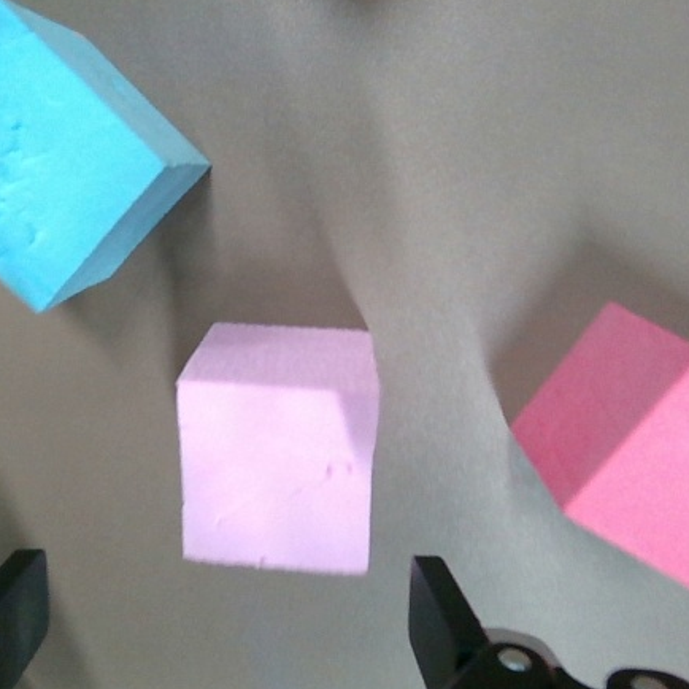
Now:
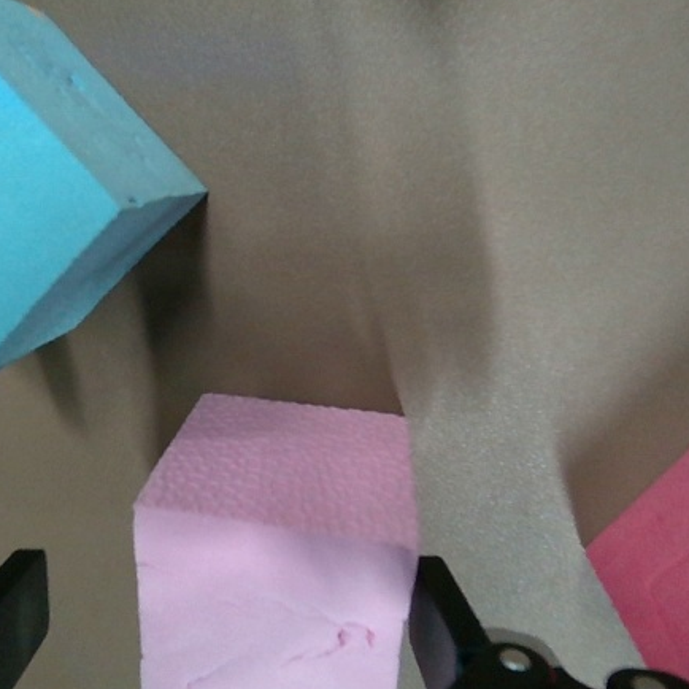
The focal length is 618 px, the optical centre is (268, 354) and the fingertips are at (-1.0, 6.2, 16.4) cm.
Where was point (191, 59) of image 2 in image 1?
[195, 66]
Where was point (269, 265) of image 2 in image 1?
[258, 219]
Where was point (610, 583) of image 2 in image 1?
[529, 447]
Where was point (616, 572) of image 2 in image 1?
[532, 437]
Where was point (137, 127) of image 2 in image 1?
[158, 117]
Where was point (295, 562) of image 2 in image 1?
[293, 416]
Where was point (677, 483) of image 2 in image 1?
[569, 366]
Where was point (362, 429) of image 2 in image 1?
[337, 339]
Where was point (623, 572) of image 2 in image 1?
[536, 436]
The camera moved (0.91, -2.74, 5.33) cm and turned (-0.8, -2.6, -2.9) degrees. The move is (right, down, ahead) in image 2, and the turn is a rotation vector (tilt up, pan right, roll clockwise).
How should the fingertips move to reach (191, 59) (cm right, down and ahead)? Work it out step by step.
Match in image 1: (195, 66)
Lens distortion: small
Without the rotation = (195, 66) rotated by (0.8, 2.6, 2.9) degrees = (238, 54)
Shift in x = 238 − 191 = 47 px
Pixels from centre = 238 − 268 = -30 px
Depth = (focal length × move right − pixels from centre × move ahead) / shift = (618 × 0.91 − (-30) × 5.33) / 47 = (562.38 − (-159.9)) / 47 = 722.28 / 47 = 15.4 cm
Right of the camera = (x − centre x) × depth / focal length = (191 − 268) × 15.4 / 618 = -1.9 cm
Down from the camera = (y − centre y) × depth / focal length = (59 − 354) × 15.4 / 618 = -7.4 cm
Offset = (right, down, depth) − fingertips = (-1.9, -7.4, 15.4) − (-1.0, 6.2, 16.4) = (-0.9, -13.6, -1.0) cm
Between the fingers? no
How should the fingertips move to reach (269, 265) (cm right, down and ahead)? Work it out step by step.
Match in image 1: (258, 219)
Lens distortion: small
Without the rotation = (258, 219) rotated by (0.8, 2.6, 2.9) degrees = (293, 210)
Shift in y = 210 − 265 = -55 px
Pixels from centre = 210 − 354 = -144 px
Depth = (focal length × move down − pixels from centre × move ahead) / shift = (618 × (-2.74) − (-144) × 5.33) / (-55) = (-1693.32 − (-767.52)) / (-55) = -925.8 / (-55) = 16.8 cm
Right of the camera = (x − centre x) × depth / focal length = (269 − 268) × 16.8 / 618 = 0.0 cm
Down from the camera = (y − centre y) × depth / focal length = (265 − 354) × 16.8 / 618 = -2.4 cm
Offset = (right, down, depth) − fingertips = (0.0, -2.4, 16.8) − (-1.0, 6.2, 16.4) = (1.0, -8.6, 0.4) cm
Between the fingers? no
